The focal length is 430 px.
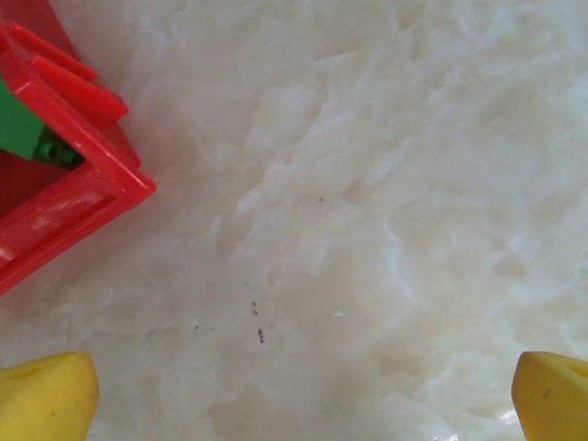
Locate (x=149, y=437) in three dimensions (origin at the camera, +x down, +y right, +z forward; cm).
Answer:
(11.1, -7.4, 22.0)

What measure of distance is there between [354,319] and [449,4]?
6.22 inches

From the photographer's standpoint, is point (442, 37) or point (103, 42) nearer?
point (442, 37)

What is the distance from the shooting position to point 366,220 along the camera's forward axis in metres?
0.203

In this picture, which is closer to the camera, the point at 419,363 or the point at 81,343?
the point at 419,363

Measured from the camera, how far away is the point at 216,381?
0.703 feet

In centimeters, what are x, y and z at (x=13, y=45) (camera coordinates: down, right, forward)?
(-6.3, -10.0, 15.1)

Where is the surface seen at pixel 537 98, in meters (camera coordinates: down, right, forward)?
(-0.056, 0.112, 0.191)

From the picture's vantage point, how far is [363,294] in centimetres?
20.2

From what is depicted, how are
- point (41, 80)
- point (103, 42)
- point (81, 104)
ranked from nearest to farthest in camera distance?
1. point (41, 80)
2. point (81, 104)
3. point (103, 42)

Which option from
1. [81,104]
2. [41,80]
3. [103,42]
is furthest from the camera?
[103,42]

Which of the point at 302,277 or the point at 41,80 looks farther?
the point at 302,277

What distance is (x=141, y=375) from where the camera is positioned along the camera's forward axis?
0.727 feet

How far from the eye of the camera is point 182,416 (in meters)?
0.217

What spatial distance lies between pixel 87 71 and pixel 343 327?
0.551ft

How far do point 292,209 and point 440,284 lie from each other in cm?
7.8

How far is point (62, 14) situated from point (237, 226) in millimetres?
159

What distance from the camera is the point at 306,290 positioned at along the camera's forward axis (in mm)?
207

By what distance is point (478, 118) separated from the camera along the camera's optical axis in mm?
195

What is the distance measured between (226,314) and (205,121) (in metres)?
0.099

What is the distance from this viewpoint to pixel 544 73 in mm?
190

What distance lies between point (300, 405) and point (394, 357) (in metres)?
0.051

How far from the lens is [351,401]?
20.1 cm
